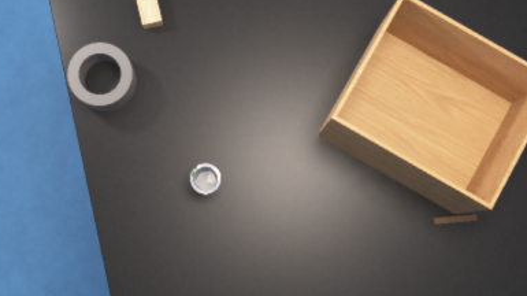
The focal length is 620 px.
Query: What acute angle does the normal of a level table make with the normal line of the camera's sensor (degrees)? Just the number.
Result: 9
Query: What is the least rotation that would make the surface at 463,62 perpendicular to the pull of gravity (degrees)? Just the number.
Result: 90
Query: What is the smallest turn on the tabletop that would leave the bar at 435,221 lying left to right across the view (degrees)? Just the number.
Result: 5
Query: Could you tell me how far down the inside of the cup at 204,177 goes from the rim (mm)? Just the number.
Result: 40
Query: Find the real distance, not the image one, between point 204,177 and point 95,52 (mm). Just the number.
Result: 298
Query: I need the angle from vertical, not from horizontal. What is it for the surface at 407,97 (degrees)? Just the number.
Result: 90
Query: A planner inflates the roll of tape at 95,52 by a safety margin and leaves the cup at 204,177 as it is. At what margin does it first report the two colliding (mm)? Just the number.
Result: 183
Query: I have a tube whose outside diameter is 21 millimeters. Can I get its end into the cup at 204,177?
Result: Yes.
